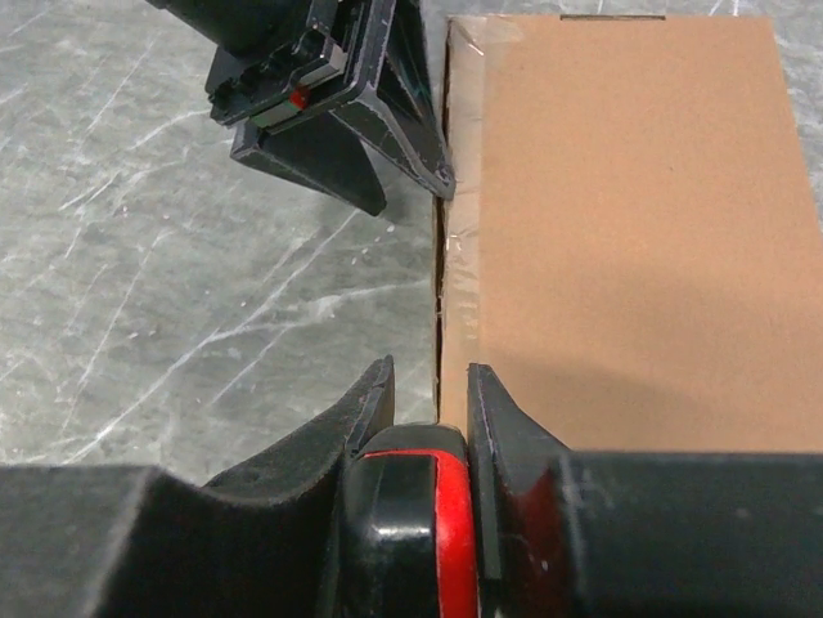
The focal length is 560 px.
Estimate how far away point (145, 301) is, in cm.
31.8
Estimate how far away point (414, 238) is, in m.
0.335
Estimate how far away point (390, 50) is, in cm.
23.3
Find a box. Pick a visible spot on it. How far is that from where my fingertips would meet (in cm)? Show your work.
Where the fingertips would meet: pixel (435, 377), depth ~ 14.9 cm
Box: pixel (647, 219), depth ~ 27.2 cm
Forward = object depth - fingertip depth = 27.2 - 14.9 = 12.3 cm
Right of the fingertips ~ 9.8 cm
Down from the fingertips ~ -6.1 cm
Distance = sqrt(forward**2 + right**2 + down**2) = sqrt(12.3**2 + 9.8**2 + (-6.1)**2) = 16.9 cm
